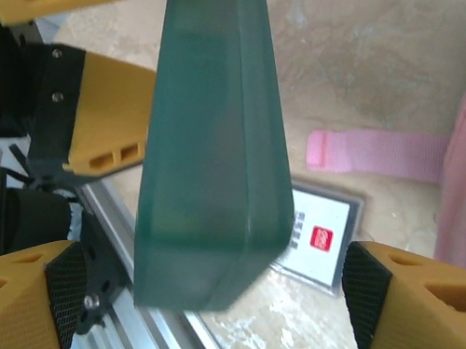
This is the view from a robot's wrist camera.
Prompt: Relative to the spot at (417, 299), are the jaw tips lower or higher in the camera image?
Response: higher

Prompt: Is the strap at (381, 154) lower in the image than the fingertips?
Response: no

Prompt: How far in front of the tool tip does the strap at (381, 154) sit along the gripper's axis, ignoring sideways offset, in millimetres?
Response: approximately 112 mm

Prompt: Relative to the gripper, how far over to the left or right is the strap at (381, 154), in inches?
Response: right 3.7 in

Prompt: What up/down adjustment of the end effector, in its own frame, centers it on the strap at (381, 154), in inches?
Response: down 1.4 in

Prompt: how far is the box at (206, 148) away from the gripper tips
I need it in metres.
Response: approximately 0.037 m

